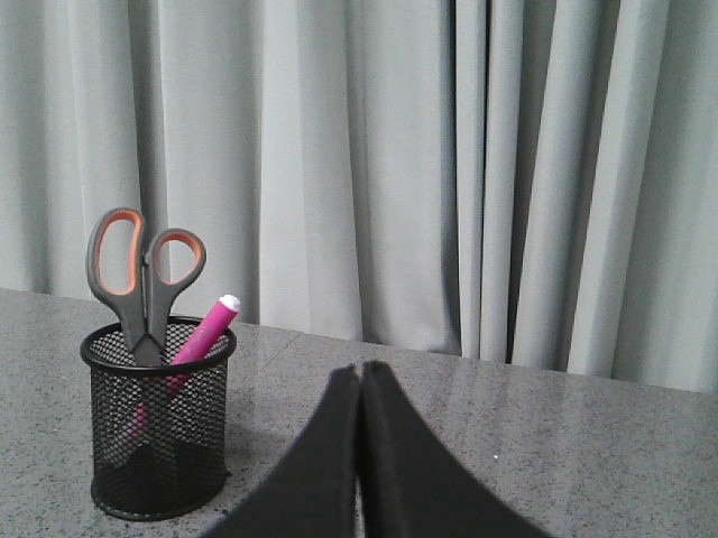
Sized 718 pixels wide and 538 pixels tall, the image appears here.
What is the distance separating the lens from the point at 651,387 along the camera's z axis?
0.559m

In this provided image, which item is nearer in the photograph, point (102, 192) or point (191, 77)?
point (191, 77)

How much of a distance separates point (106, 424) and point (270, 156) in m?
0.385

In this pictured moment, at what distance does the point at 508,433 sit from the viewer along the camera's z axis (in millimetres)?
451

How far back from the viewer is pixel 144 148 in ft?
2.318

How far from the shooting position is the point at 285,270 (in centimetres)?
65.3

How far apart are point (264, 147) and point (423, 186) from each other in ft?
0.624

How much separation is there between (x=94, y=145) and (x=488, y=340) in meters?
0.517

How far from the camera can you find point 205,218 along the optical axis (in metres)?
0.670

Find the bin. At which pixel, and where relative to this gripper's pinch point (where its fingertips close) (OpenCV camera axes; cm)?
(158, 430), offset (-11.8, 6.8, 19.9)

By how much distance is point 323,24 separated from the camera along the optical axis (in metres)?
0.589

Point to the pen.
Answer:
(204,327)

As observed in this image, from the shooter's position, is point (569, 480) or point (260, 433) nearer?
point (569, 480)

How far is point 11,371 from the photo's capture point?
0.496 m

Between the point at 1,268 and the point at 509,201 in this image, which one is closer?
the point at 509,201

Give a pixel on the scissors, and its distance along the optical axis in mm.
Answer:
(144, 275), 369 mm

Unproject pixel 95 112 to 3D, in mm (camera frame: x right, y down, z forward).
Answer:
(-314, -170, 651)

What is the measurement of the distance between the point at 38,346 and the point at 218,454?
0.310 meters

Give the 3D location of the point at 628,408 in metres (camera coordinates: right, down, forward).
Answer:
(0.245, 0.139, 0.510)

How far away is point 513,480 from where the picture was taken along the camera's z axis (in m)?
0.386
